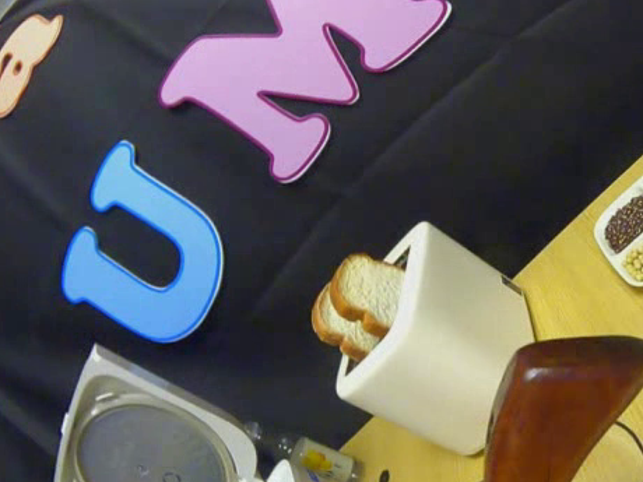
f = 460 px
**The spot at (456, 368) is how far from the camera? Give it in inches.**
13.5 inches

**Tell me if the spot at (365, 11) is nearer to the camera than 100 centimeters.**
Yes

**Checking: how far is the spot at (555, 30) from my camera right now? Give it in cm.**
50.9 centimeters

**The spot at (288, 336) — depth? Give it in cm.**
77.5 centimeters

